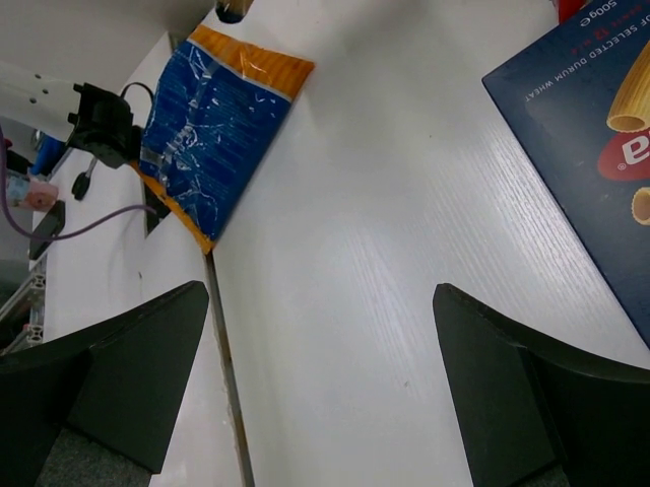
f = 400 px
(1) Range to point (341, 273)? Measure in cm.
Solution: 38.6 cm.
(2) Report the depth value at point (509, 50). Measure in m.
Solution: 0.337 m.
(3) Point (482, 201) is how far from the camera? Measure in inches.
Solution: 12.6 in.
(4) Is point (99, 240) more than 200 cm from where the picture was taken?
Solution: No.
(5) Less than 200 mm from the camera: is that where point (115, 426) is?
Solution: Yes.
